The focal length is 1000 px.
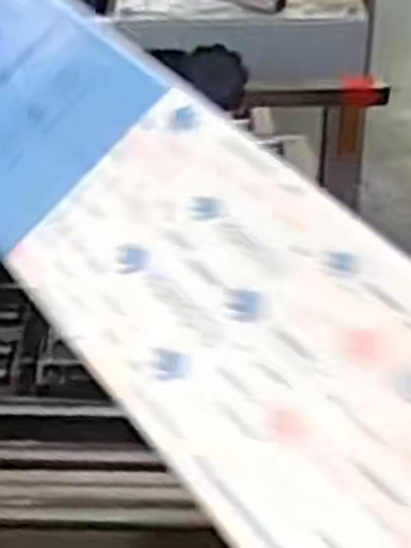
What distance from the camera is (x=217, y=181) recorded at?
320 millimetres

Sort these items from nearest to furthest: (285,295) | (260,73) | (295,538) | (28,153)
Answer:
(295,538) < (285,295) < (28,153) < (260,73)

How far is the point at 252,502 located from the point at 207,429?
2.5 centimetres

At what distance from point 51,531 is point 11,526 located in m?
0.043

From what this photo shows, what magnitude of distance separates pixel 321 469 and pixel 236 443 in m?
0.026

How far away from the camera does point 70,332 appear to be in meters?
0.322

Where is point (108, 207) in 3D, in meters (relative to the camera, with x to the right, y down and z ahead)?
(-0.033, -0.023, 0.338)

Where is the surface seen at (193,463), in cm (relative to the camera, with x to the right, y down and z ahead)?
(-0.4, 5.3, 28.9)

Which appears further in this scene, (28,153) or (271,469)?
(28,153)

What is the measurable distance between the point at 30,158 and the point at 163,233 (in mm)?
71

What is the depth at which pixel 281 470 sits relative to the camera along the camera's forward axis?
27.4 centimetres

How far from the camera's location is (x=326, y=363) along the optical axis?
0.926 ft

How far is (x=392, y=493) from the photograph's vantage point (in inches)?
10.24

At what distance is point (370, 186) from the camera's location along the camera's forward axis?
2.461 meters

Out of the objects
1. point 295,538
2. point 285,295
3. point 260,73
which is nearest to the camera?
point 295,538

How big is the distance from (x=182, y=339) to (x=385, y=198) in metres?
2.187

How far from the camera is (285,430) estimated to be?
0.279 metres

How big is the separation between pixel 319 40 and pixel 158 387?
2.446 ft

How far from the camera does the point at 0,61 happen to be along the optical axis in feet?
1.287

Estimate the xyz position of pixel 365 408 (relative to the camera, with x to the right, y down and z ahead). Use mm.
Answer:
(42, 35, 273)

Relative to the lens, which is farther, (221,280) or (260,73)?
(260,73)

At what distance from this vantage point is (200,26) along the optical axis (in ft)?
3.255
